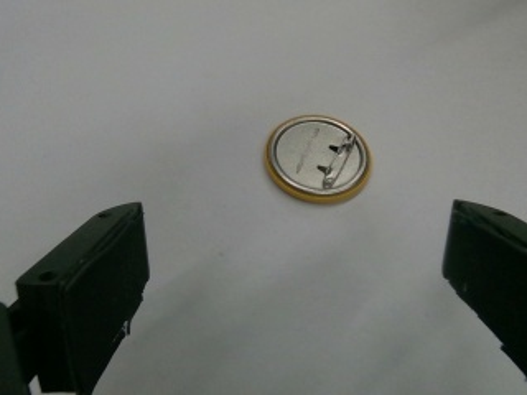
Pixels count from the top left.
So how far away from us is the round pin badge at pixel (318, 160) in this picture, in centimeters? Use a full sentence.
The round pin badge at pixel (318, 160) sits 15 centimeters from the camera.

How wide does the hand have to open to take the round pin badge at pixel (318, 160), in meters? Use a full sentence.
The round pin badge at pixel (318, 160) measures 0.04 meters across.

